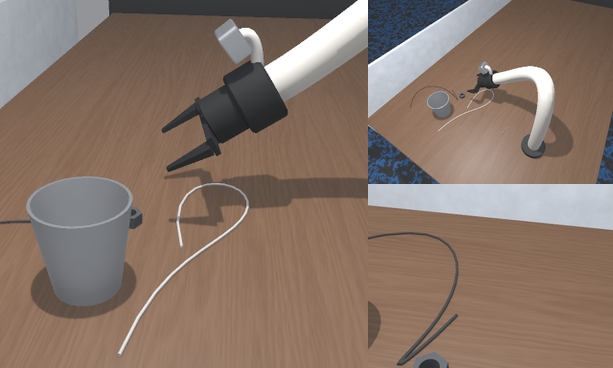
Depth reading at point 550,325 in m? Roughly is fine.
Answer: 0.24m
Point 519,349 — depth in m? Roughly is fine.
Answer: 0.22m
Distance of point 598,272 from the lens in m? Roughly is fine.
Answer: 0.31m
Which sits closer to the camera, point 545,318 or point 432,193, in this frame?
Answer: point 545,318
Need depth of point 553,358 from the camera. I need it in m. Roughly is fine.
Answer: 0.21m
